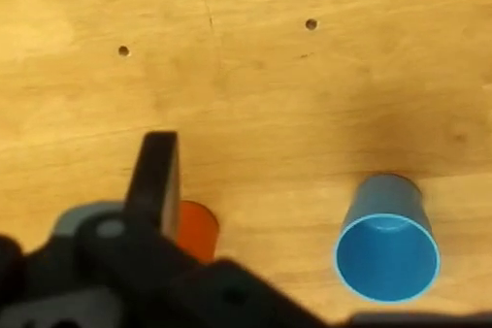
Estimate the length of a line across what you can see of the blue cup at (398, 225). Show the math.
Actual span ≈ 10.1 cm
Edges: (370, 301), (415, 183)
Apparent span = √((415 - 370)² + (301 - 183)²) = 126 px
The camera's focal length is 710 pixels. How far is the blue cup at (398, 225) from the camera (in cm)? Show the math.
Depth = focal length × actual span / apparent span = 710 × 10.1 / 126 = 56.9 cm
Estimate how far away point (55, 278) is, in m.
0.110
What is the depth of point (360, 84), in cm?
56.8
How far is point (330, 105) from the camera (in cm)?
57.9
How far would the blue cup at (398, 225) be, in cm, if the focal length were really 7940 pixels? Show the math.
Depth = focal length × actual span / apparent span = 7940 × 10.1 / 126 = 636.5 cm
